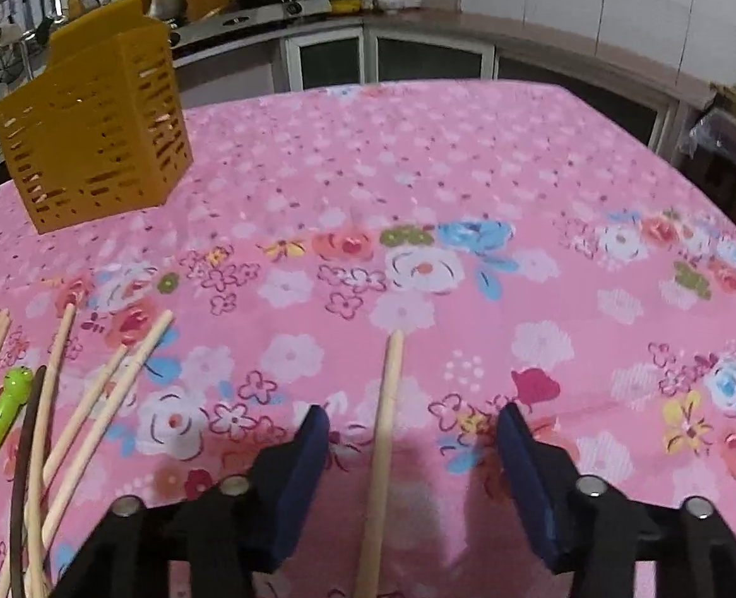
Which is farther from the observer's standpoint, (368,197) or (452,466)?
(368,197)

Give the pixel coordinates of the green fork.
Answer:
(0, 419)

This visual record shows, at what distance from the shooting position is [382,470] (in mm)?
116

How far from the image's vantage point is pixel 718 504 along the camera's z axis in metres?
0.086

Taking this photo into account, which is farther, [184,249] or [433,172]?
[433,172]

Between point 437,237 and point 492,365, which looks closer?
point 492,365

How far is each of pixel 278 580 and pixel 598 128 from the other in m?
0.440

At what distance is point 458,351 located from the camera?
148mm

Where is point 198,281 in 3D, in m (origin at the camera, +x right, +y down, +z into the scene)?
(-0.087, -0.009, 0.187)

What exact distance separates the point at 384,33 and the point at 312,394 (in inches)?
51.88

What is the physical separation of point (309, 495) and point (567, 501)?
2.49 inches

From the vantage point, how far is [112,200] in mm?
243

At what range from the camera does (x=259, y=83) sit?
3.630ft

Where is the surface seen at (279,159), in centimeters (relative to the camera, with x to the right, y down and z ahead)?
(-6.7, -10.4, 27.3)

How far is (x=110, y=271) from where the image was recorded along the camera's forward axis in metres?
0.199

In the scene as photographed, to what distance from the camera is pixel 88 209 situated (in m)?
0.245

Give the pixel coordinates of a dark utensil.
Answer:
(25, 463)

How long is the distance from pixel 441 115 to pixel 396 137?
0.229 feet

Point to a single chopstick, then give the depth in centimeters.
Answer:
(379, 482), 11.3 centimeters

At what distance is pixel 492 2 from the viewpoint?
1226 millimetres
